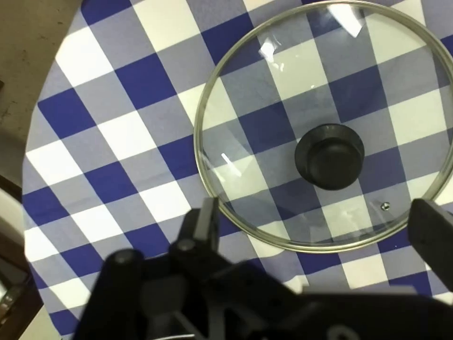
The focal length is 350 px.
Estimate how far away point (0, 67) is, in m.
1.05
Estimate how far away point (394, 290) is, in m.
0.40
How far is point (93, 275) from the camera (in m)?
0.42
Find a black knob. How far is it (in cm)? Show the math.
Position in the image: (334, 161)
Edge pixels: (300, 140), (361, 171)
Size in pixels = sqrt((361 - 300)^2 + (171 - 140)^2) = 68 px
Physical size ≈ 5.5 cm
Distance = focal length * physical size / size in pixels = 350 * 5.5 / 68 = 28.3 cm
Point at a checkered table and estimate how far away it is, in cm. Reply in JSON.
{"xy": [101, 207], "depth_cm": 37.9}
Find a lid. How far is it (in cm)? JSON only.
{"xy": [331, 113], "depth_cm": 31.4}
